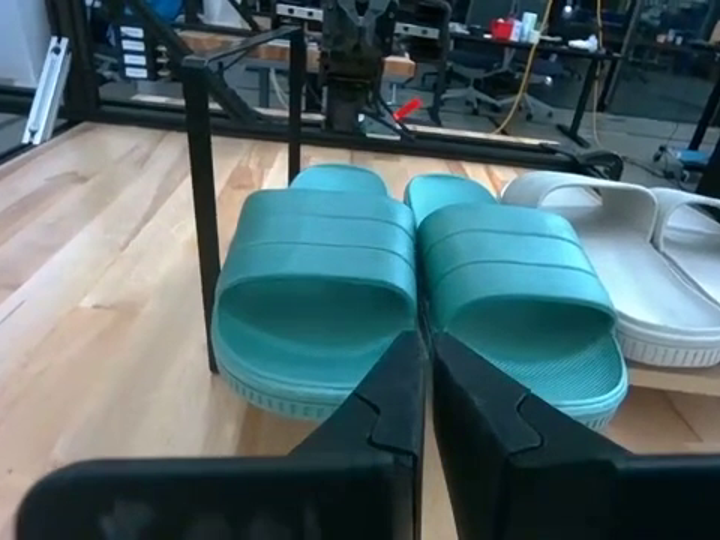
what is distance of the spot at pixel (x=702, y=74) to the camera
4189 millimetres.
What distance is the spot at pixel (x=642, y=381) from the camera at?
255 millimetres.
The spot at pixel (x=702, y=74) from the spot at pixel (x=642, y=381), distance?
5252 millimetres.
Estimate the true distance between the spot at pixel (x=635, y=65) and the spot at pixel (x=330, y=276).
5288 millimetres.
Tell me which of the spot at pixel (x=131, y=146) and the spot at pixel (x=186, y=261) is more distant from the lens.
The spot at pixel (x=131, y=146).
I want to know how far the spot at pixel (x=635, y=65) is from the camera.
4403 millimetres.
What's the difference between how far the spot at pixel (x=636, y=237) is and how far the spot at pixel (x=330, y=276) is from the camera?
125 millimetres.
